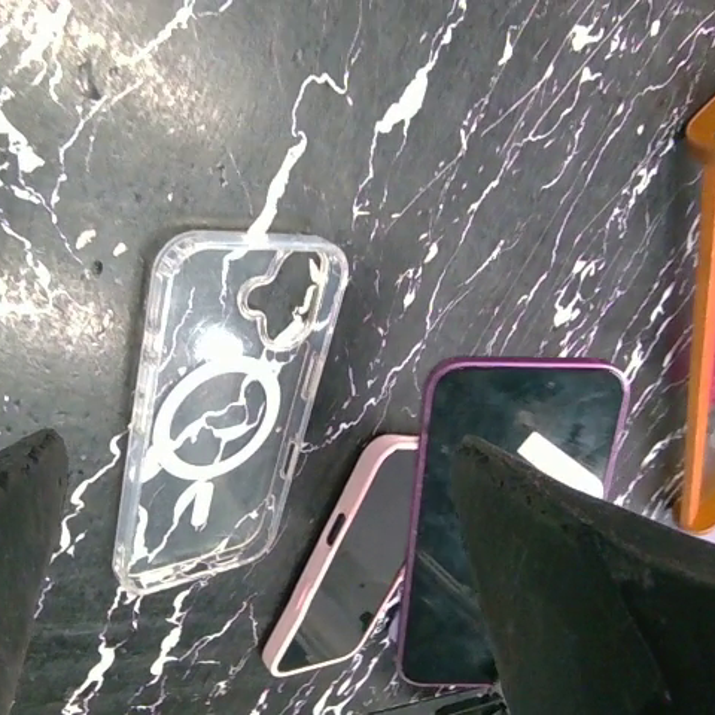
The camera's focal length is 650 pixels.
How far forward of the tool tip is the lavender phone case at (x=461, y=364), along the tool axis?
2.3 in.

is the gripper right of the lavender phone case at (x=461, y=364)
No.

